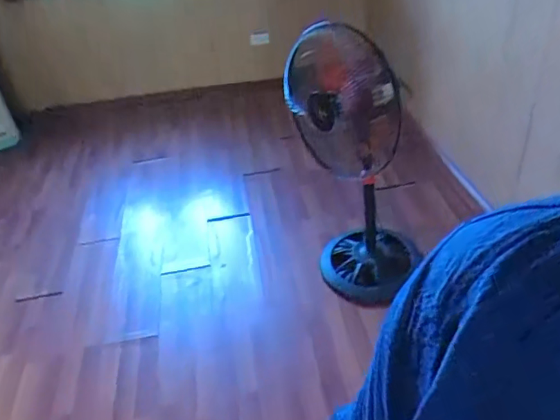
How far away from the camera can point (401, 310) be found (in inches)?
9.90

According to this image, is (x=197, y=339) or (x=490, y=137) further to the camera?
(x=197, y=339)

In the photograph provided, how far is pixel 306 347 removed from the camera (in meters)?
2.09

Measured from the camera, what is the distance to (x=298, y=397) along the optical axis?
6.622 ft

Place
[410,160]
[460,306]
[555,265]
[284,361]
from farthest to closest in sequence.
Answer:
[284,361], [410,160], [460,306], [555,265]

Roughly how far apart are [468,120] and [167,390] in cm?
136.0

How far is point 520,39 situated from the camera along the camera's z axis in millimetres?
1432

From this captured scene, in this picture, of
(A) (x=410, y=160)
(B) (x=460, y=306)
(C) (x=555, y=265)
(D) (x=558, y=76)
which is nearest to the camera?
(C) (x=555, y=265)

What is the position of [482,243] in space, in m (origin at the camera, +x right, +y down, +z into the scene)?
(0.090, 0.015, 0.219)

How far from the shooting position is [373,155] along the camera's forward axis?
1.49 m

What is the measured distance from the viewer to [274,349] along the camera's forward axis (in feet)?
6.65

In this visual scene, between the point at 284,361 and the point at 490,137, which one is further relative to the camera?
the point at 284,361

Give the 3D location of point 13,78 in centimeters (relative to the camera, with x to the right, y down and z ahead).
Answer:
(-134.6, -66.2, 248.7)

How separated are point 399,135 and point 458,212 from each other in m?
0.60

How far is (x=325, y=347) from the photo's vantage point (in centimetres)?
213.6

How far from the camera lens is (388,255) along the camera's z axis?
1.79 m

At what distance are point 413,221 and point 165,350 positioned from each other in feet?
3.39

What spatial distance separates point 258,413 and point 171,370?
0.39 m

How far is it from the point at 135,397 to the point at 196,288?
44.1 cm

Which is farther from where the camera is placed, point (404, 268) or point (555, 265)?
point (404, 268)

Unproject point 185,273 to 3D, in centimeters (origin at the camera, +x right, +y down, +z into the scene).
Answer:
(-36.6, 24.6, 192.1)

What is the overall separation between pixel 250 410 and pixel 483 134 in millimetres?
1307

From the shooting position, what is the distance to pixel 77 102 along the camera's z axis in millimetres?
2295
